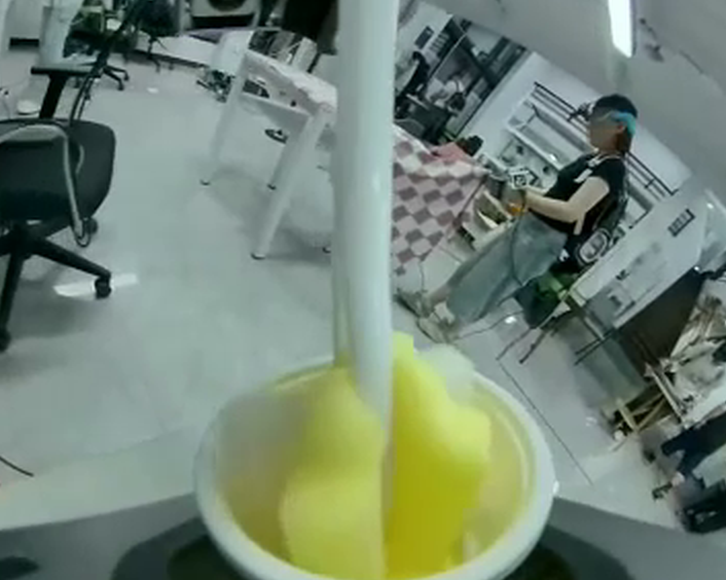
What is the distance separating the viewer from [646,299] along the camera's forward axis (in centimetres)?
422.8

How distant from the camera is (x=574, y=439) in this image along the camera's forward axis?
6.481 ft

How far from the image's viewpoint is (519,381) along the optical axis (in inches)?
83.10

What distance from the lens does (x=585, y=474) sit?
173.0 cm

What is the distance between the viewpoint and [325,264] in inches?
73.11

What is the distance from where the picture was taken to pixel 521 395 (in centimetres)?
198.5
